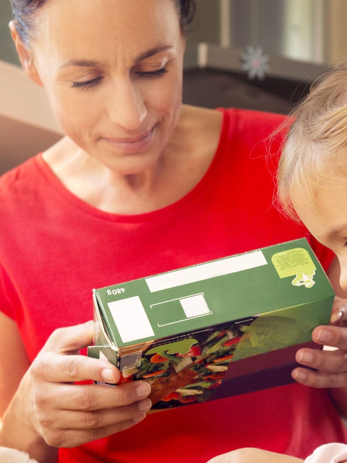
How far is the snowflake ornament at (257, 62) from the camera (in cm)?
169.4
